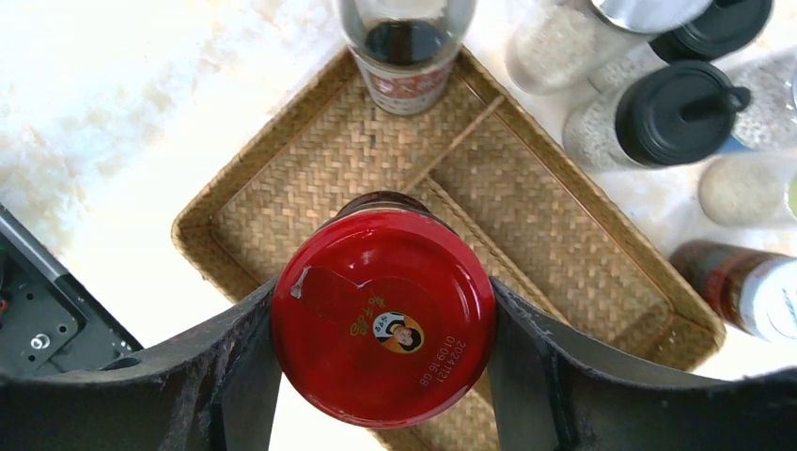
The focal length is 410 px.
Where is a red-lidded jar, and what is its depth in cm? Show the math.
Position in the image: (382, 304)
Opposite edges: (305, 398), (462, 241)
Size in pixels = √((462 − 305)² + (398 − 241)²) = 222 px
True size ≈ 6.4 cm
Distance = focal length × true size ÷ size in pixels = 410 × 6.4 ÷ 222 = 11.8 cm
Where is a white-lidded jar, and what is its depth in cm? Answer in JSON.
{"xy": [748, 180], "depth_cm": 30.7}
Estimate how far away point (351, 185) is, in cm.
35.4
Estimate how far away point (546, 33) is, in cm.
25.0
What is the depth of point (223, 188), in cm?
31.6
